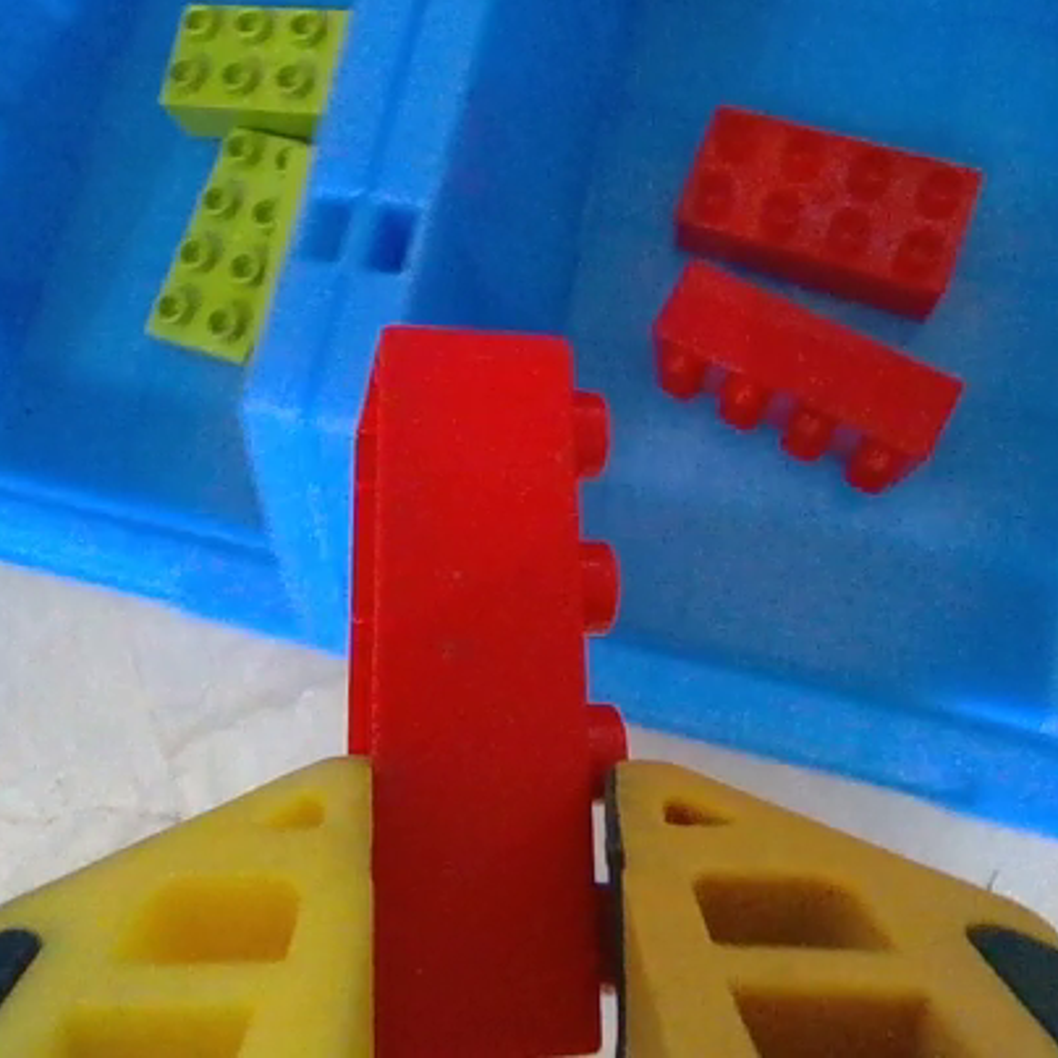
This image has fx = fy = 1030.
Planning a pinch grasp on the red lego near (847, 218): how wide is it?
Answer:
3.5cm
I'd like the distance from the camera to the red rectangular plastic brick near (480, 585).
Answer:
9.2cm
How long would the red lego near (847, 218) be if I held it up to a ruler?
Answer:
6.3cm
